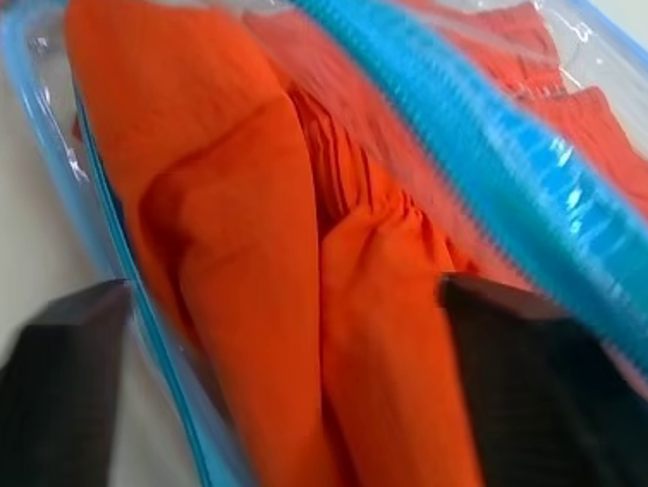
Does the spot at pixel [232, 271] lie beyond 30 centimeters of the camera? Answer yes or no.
No.
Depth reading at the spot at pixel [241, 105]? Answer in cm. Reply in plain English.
Estimated at 13.8 centimeters.
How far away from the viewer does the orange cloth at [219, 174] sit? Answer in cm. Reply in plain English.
Around 13.5 centimeters.
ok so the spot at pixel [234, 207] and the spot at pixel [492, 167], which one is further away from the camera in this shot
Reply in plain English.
Probably the spot at pixel [234, 207].
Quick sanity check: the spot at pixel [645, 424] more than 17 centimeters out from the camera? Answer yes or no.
No.
